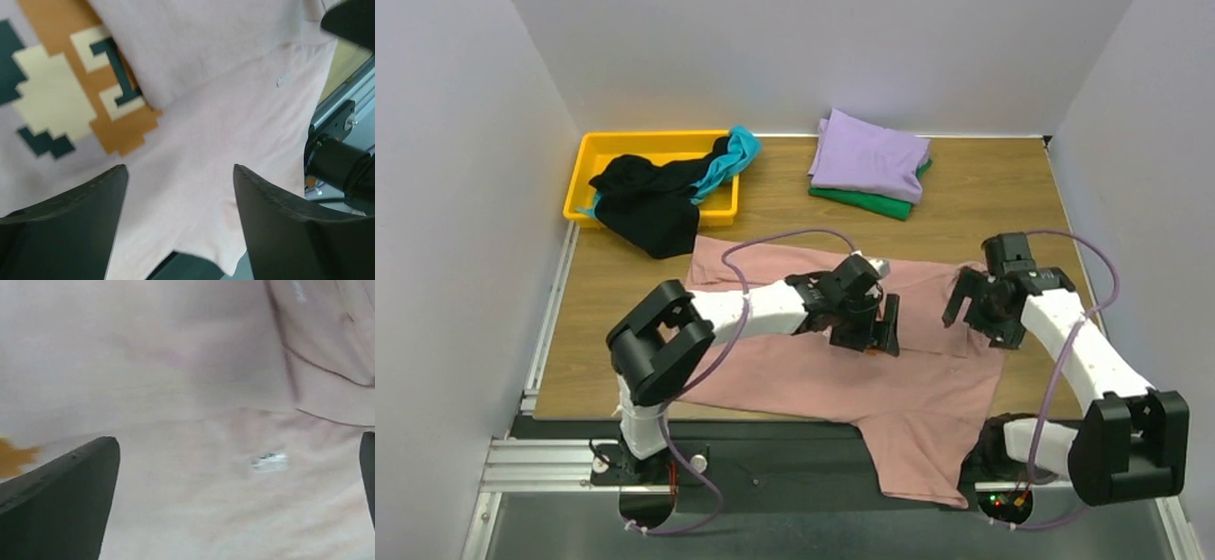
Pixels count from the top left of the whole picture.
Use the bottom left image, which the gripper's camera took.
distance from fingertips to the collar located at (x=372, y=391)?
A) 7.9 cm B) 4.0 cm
A
